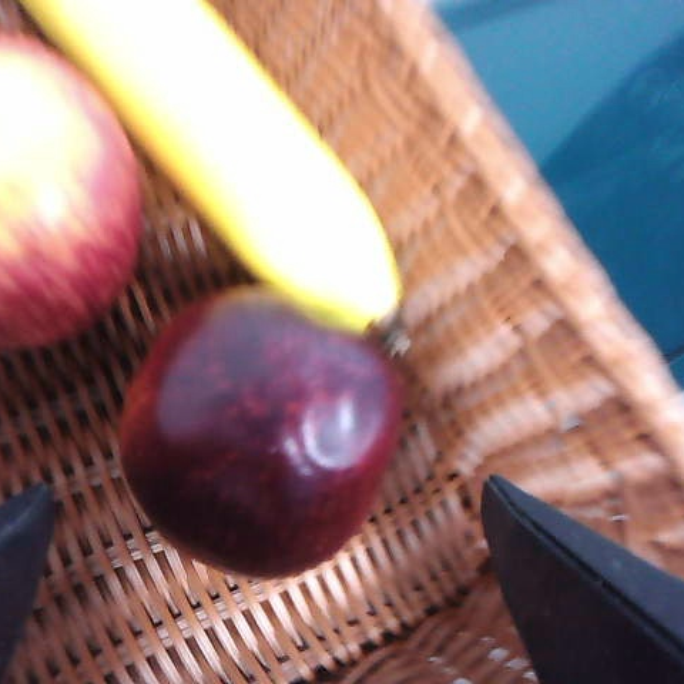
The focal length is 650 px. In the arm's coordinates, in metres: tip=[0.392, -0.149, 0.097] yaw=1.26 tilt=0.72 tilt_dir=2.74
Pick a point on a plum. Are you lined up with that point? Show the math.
Plum: at (260, 429)
Where the gripper would land if lowered straight down: (275, 498)
Gap right in the image: about -0.003 m
Gap up in the image: about 0.013 m
Image right, in the arm's axes = (cos(yaw), sin(yaw)) = (cos(1.26), sin(1.26)) = (0.306, 0.952)
Image up, in the arm's axes = (-sin(yaw), cos(yaw)) = (-0.952, 0.306)
Move = gap right * image right + gap up * image up = -0.003 * (0.306, 0.952) + 0.013 * (-0.952, 0.306) = (-0.013, 0.001) m
Goal = tip + move = (0.392, -0.149) + (-0.013, 0.001) = (0.379, -0.148) m
Distance to move = sqrt((-0.013)^2 + 0.001^2) = 0.013 m
Lined up (within 0.02 m)? 0.013 < 0.02, so yes
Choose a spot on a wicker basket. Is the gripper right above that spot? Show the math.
Wicker basket: at (515, 287)
Where the gripper would land if lowered straight down: (275, 498)
Gap right in the image: about 0.059 m
Gap up in the image: about 0.052 m
Image right, in the arm's axes = (cos(yaw), sin(yaw)) = (cos(1.26), sin(1.26)) = (0.306, 0.952)
Image up, in the arm's axes = (-sin(yaw), cos(yaw)) = (-0.952, 0.306)
Move = gap right * image right + gap up * image up = 0.059 * (0.306, 0.952) + 0.052 * (-0.952, 0.306) = (-0.031, 0.072) m
Goal = tip + move = (0.392, -0.149) + (-0.031, 0.072) = (0.361, -0.077) m
Distance to move = sqrt((-0.031)^2 + 0.072^2) = 0.078 m
Lined up (within 0.02 m)? 0.078 >= 0.02, so no
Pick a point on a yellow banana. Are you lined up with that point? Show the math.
Yellow banana: at (230, 158)
Where the gripper would land if lowered straight down: (275, 498)
Gap right in the image: about -0.009 m
Gap up in the image: about 0.084 m
Image right, in the arm's axes = (cos(yaw), sin(yaw)) = (cos(1.26), sin(1.26)) = (0.306, 0.952)
Image up, in the arm's axes = (-sin(yaw), cos(yaw)) = (-0.952, 0.306)
Move = gap right * image right + gap up * image up = -0.009 * (0.306, 0.952) + 0.084 * (-0.952, 0.306) = (-0.083, 0.017) m
Goal = tip + move = (0.392, -0.149) + (-0.083, 0.017) = (0.309, -0.132) m
Distance to move = sqrt((-0.083)^2 + 0.017^2) = 0.085 m
Lined up (within 0.02 m)? 0.085 >= 0.02, so no
